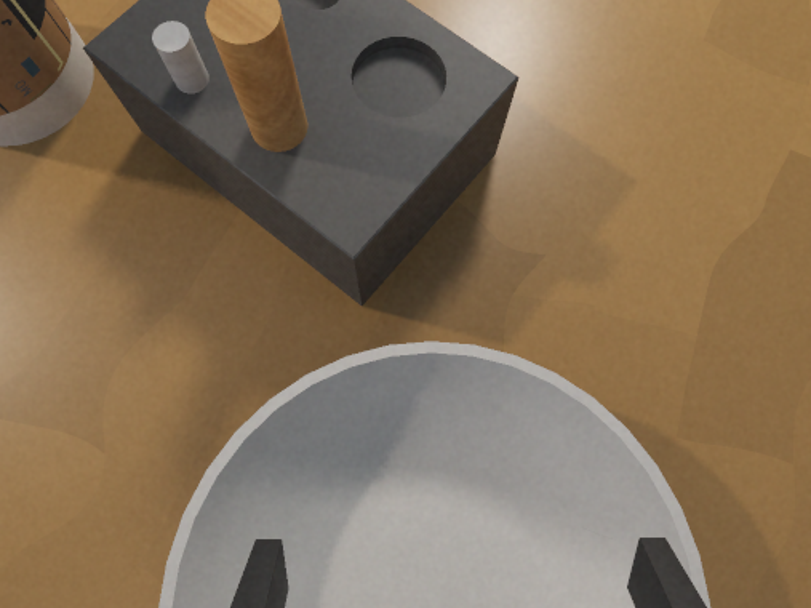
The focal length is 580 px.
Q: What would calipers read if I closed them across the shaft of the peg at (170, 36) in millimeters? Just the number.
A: 9
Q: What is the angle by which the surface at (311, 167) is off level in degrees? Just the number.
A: 0
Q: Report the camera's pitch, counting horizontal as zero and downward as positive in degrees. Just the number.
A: 72
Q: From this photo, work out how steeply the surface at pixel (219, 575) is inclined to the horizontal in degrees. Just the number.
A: 53
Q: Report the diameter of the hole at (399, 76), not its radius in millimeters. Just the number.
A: 26
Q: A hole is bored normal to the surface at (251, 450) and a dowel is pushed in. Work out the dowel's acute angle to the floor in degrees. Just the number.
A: 24
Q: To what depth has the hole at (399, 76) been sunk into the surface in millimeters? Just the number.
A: 4
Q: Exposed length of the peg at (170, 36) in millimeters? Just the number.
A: 16
